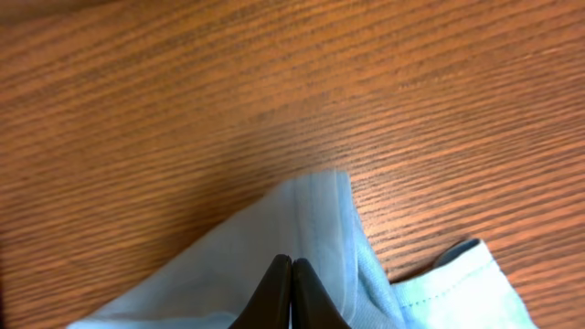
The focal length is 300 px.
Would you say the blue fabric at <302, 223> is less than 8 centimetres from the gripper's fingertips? yes
